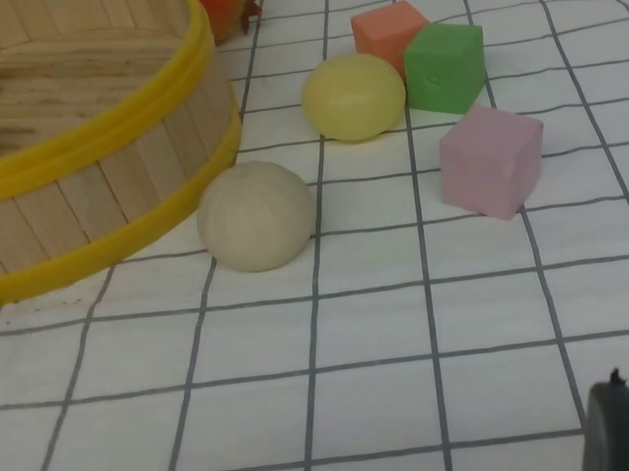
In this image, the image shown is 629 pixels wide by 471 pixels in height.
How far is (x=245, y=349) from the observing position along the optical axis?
297 millimetres

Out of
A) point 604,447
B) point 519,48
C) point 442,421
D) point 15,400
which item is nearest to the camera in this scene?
point 604,447

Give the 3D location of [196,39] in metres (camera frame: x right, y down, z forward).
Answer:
(-0.053, -0.089, 0.346)

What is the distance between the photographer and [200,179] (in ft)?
1.193

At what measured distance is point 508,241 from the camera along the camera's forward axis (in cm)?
31.0

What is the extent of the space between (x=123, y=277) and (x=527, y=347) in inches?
7.30

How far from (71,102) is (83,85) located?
0.050 feet

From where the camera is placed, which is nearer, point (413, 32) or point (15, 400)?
point (15, 400)

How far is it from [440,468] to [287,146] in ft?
0.710

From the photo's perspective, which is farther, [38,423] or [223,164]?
[223,164]

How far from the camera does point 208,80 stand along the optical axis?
14.15 inches

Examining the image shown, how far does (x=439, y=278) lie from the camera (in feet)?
0.994

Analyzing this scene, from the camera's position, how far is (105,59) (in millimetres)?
435

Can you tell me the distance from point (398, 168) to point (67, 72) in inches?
7.84

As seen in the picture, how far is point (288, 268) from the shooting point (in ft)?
1.075

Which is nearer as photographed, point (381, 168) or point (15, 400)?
point (15, 400)

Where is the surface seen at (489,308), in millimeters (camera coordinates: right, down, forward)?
(69, 29, 284)

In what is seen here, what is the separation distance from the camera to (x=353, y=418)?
10.26 inches

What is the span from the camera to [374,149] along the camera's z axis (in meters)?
0.383

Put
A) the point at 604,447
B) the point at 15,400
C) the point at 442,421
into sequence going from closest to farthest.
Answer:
the point at 604,447 → the point at 442,421 → the point at 15,400

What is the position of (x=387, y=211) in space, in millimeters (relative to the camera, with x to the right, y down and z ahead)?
(34, -11, 343)

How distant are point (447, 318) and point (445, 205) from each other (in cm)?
7.1

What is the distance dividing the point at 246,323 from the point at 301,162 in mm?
112
